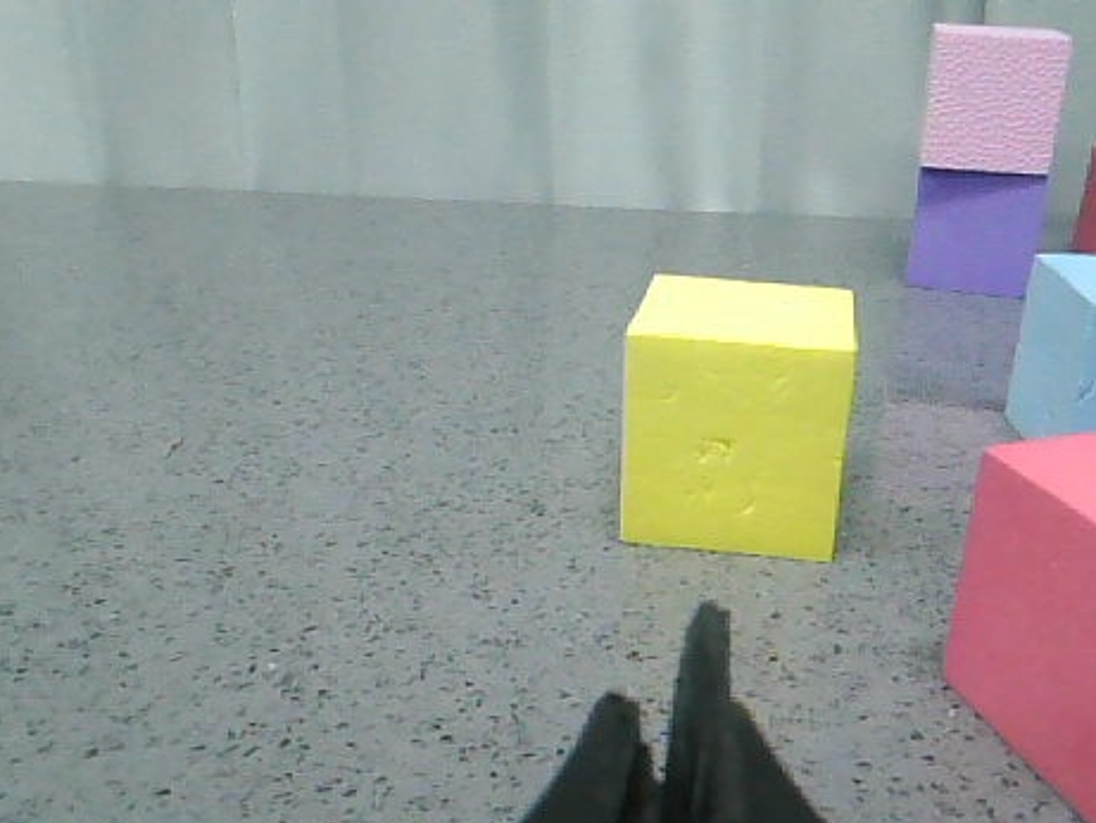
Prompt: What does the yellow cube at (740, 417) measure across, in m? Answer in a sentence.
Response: The breadth of the yellow cube at (740, 417) is about 0.059 m.

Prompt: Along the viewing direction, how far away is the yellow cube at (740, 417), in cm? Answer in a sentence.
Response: From the viewpoint of this photo, the yellow cube at (740, 417) is 30.7 cm away.

